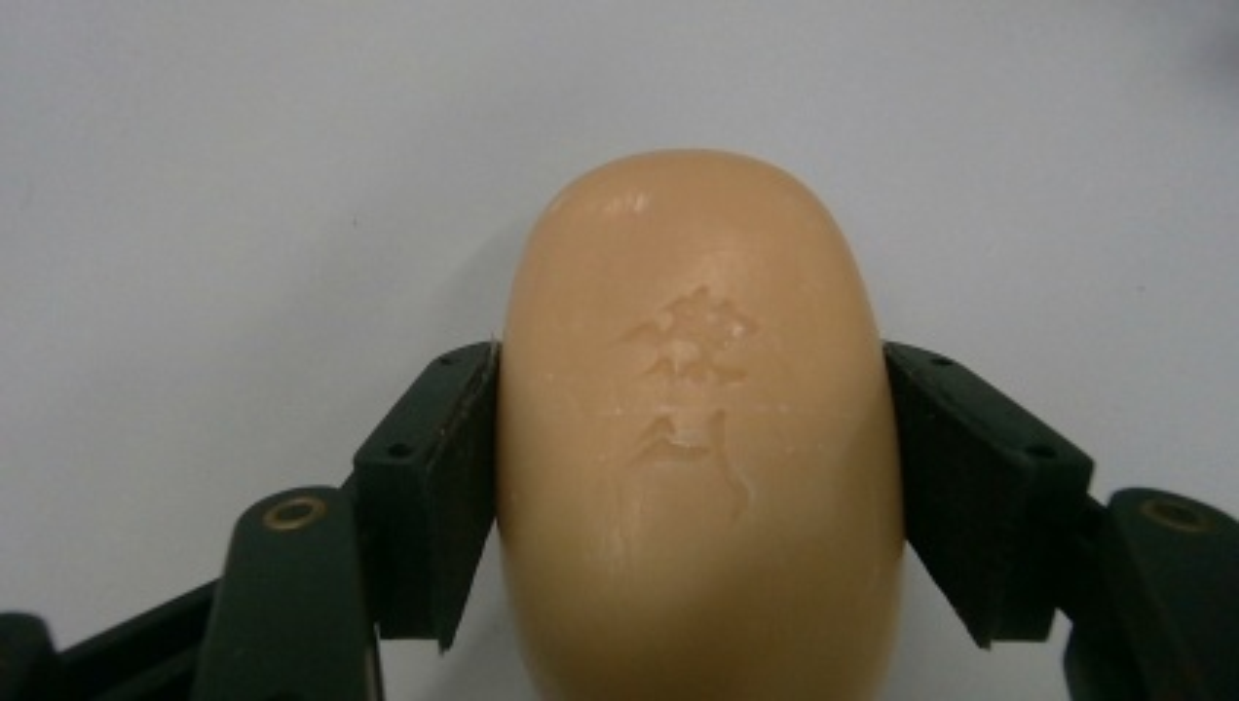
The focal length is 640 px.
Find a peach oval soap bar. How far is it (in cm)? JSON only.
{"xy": [702, 524], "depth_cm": 7.4}
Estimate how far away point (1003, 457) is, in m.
0.07
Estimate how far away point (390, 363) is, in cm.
13.3
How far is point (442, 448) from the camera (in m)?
0.07
